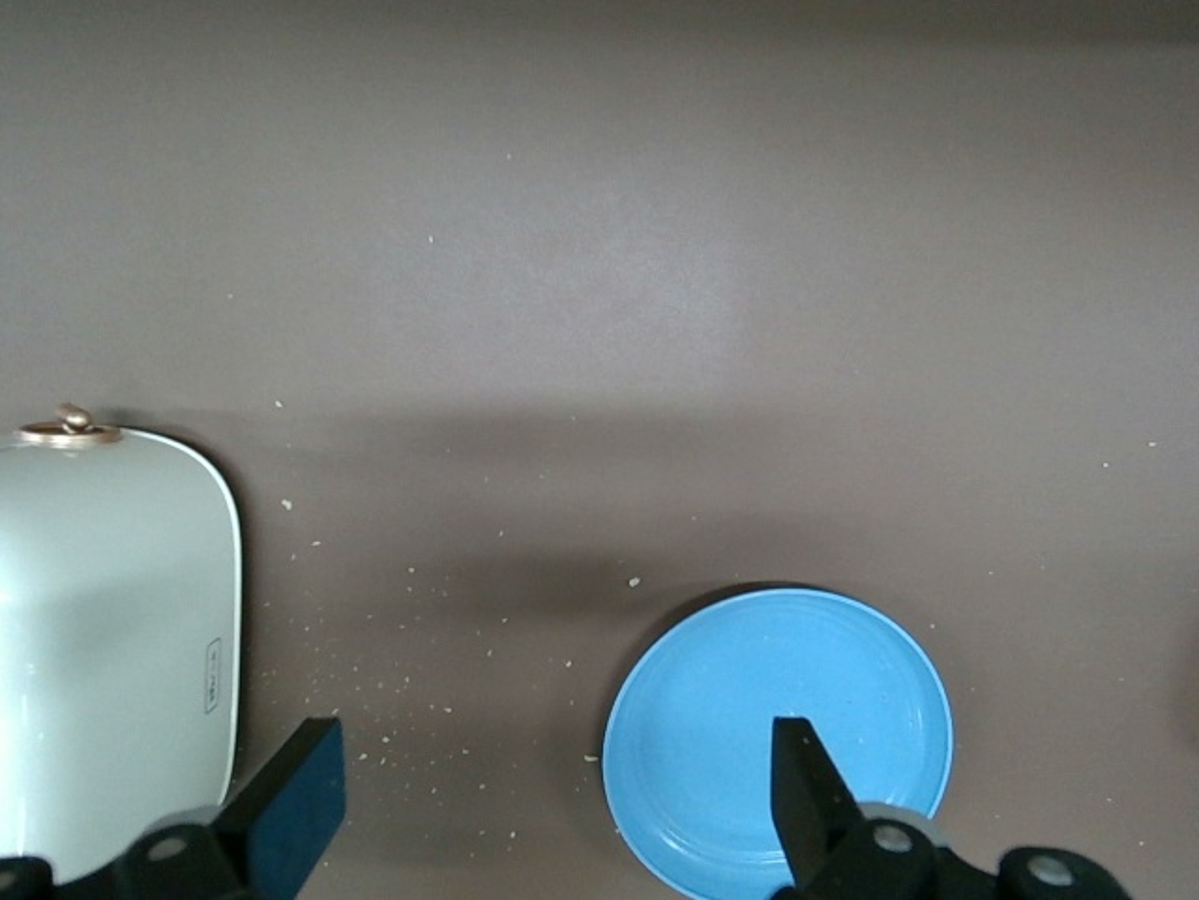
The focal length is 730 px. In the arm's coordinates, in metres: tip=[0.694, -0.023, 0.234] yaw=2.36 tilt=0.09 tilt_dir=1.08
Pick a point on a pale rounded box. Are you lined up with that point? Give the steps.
Pale rounded box: at (103, 636)
Where the gripper would land: (575, 492)
Offset right in the picture: about -0.181 m
Offset up in the picture: about -0.023 m
Picture right, in the arm's axes = (cos(yaw), sin(yaw)) = (cos(2.36), sin(2.36)) = (-0.710, 0.704)
Picture up, in the arm's axes = (-sin(yaw), cos(yaw)) = (-0.704, -0.710)
Move = offset right * picture right + offset up * picture up = -0.181 * (-0.710, 0.704) + (-0.023) * (-0.704, -0.710) = (0.145, -0.111) m
New position = tip + move = (0.694, -0.023) + (0.145, -0.111) = (0.839, -0.134) m
Distance to move = sqrt(0.145^2 + (-0.111)^2) = 0.183 m
Lined up (within 0.02 m)? 0.183 >= 0.02, so no
